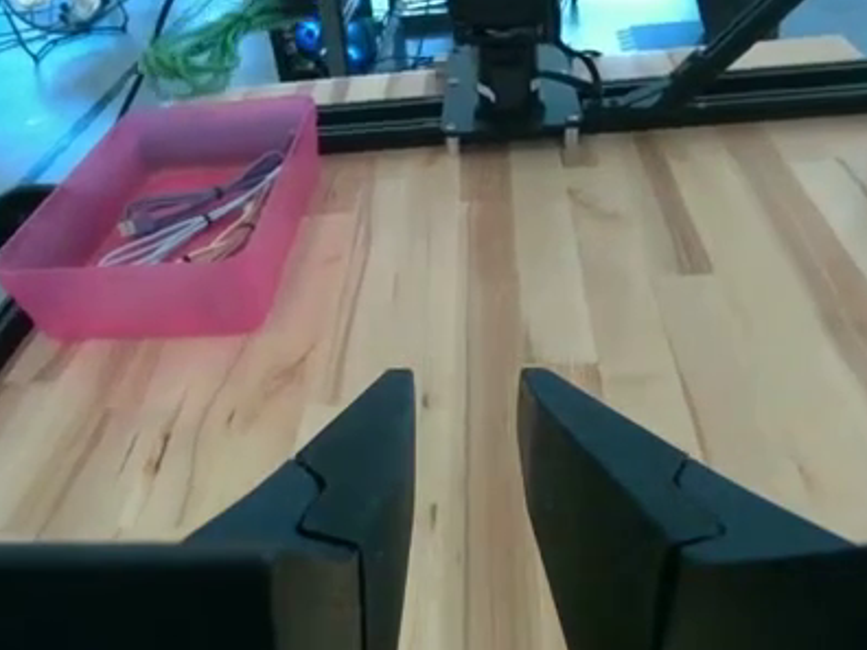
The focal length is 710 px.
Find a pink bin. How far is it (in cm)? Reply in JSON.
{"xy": [178, 147], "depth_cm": 68.9}
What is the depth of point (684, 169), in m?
0.584
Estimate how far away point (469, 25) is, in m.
0.604
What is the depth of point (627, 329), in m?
0.445
